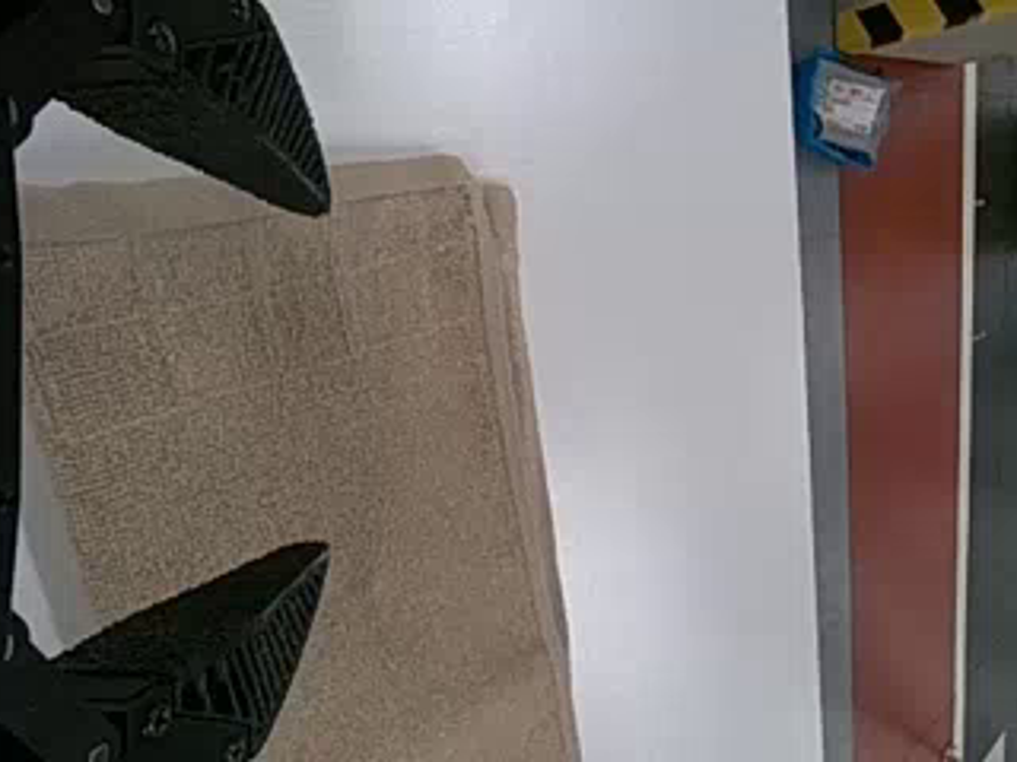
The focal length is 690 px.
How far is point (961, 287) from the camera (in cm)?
265.3
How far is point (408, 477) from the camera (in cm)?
27.2
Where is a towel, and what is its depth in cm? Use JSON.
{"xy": [322, 382], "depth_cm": 24.7}
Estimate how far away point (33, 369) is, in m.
0.192
